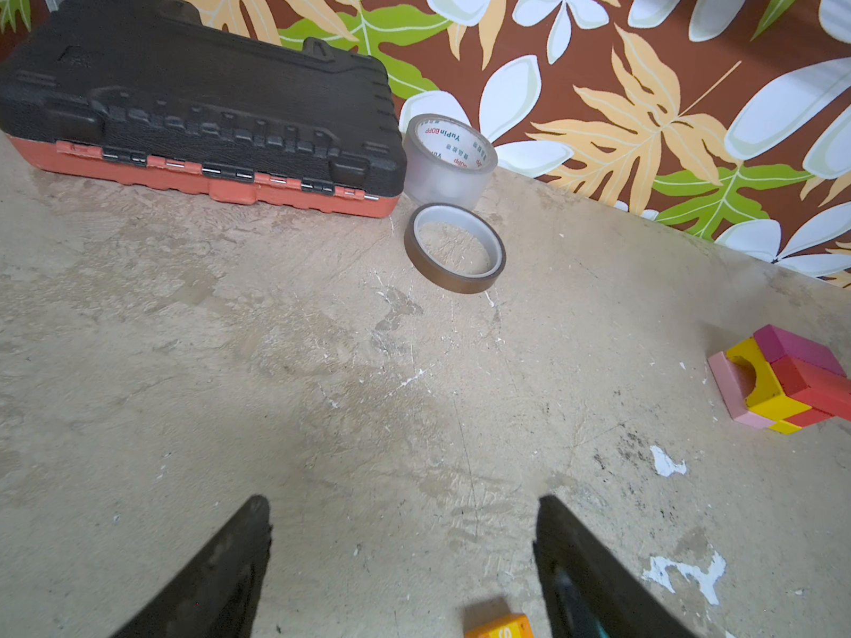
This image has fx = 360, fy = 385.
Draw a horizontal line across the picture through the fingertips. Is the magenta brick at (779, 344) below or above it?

Above

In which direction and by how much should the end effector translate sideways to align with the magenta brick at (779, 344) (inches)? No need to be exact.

12in to the right

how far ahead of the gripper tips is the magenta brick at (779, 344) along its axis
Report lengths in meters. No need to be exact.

About 0.18m

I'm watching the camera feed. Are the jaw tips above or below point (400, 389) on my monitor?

Below

